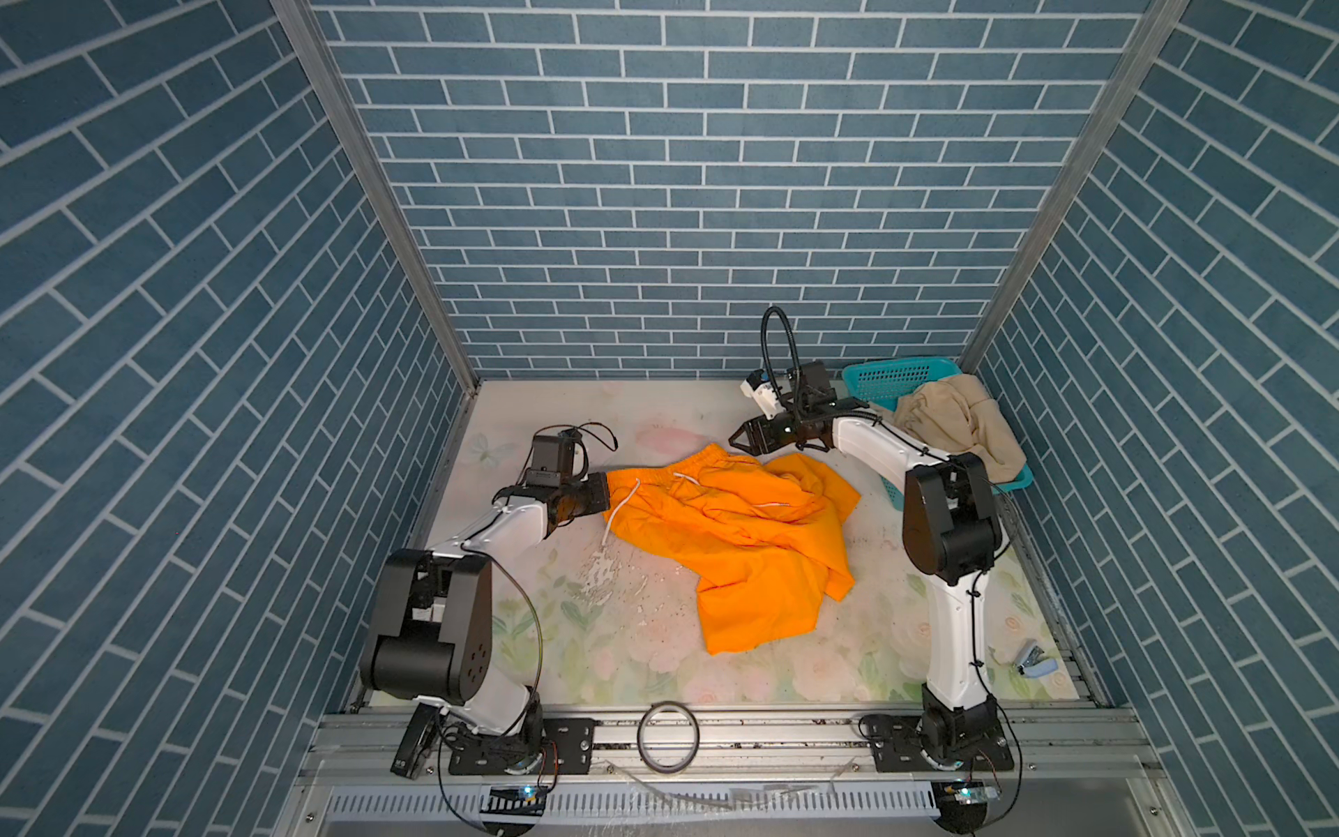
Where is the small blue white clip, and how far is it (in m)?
(1035, 664), 0.810 m
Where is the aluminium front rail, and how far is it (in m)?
(729, 775), 0.734 m
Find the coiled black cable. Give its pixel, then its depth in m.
(687, 761), 0.733 m
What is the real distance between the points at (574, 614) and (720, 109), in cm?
87.2
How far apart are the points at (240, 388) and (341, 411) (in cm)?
18.0
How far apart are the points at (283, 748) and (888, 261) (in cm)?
127.1
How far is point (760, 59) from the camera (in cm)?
77.0
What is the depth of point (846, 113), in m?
0.833
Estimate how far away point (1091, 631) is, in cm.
86.4
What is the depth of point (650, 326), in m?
1.168
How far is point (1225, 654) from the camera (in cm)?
64.3
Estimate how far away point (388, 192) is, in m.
0.920
